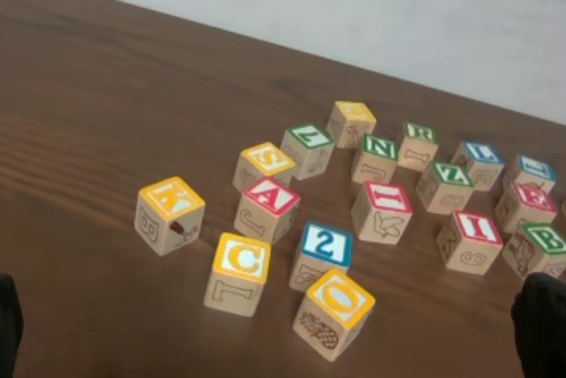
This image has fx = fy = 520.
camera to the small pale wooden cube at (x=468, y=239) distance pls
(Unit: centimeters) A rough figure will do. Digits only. 34
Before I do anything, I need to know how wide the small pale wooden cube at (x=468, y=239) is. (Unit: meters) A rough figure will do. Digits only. 0.04
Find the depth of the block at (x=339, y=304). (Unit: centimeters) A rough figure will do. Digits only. 27
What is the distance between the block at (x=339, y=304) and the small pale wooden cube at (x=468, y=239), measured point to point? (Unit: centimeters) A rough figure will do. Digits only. 12
